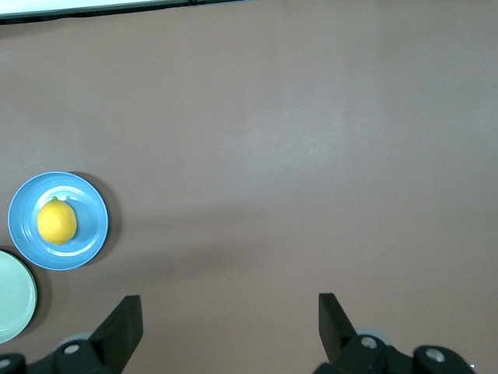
How far off is the mint-green plate seen at <18, 288> from whoever took this picture? No need to be exact.
Answer:
About 62 cm.
Estimate the true distance between the blue plate seen at <68, 187> and the mint-green plate seen at <18, 288>. No need to be exact.
Answer:
About 24 cm.
Not the length, the width: how wide is the blue plate seen at <68, 187>? No need to be exact.
Answer:
About 20 cm.
